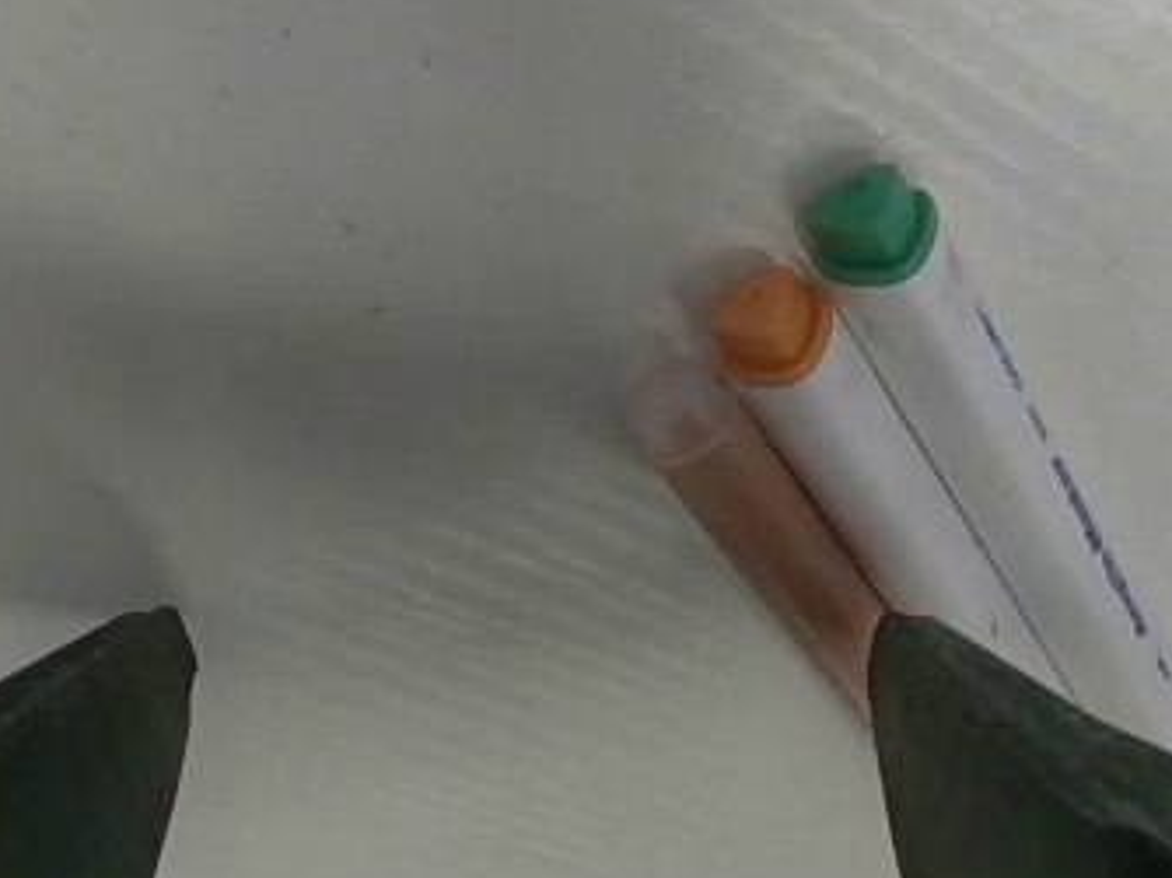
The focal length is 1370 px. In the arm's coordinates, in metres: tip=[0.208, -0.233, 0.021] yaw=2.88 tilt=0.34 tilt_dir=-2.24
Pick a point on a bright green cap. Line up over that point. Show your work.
Bright green cap: pixel (869, 229)
Going straight down, the gripper lands at: (515, 580)
Gap right in the picture ≈ 0.035 m
Gap up in the picture ≈ 0.044 m
Picture right, in the arm's axes = (cos(yaw), sin(yaw)) = (cos(2.88), sin(2.88)) = (-0.966, 0.259)
Picture up, in the arm's axes = (-sin(yaw), cos(yaw)) = (-0.259, -0.966)
Move = gap right × picture right + gap up × picture up = 0.035 × (-0.966, 0.259) + 0.044 × (-0.259, -0.966) = (-0.045, -0.033) m
New position = tip + move = (0.208, -0.233) + (-0.045, -0.033) = (0.163, -0.266) m
Length of the move = √((-0.045)² + (-0.033)²) = 0.056 m
Lined up before moving (within 0.02 m)? 0.056 ≥ 0.02, so no
